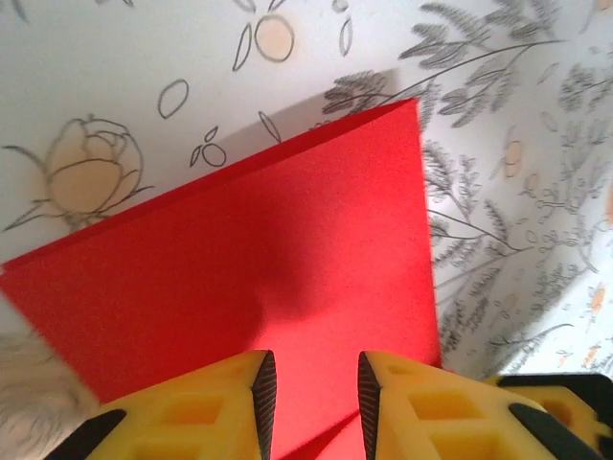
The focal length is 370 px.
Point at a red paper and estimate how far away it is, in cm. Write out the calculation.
Position in the image: (292, 253)
Opposite edges: (88, 384), (427, 236)
Size in the image = √((427 − 88)² + (384 − 236)²) = 370 px
True size ≈ 10.0 cm
Distance from the camera = focal length × true size / size in the image = 370 × 10.0 / 370 = 10.0 cm
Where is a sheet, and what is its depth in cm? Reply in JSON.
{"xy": [160, 80], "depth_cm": 7.2}
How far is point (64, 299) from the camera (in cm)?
7.3
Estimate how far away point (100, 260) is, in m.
0.07
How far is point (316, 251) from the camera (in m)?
0.10
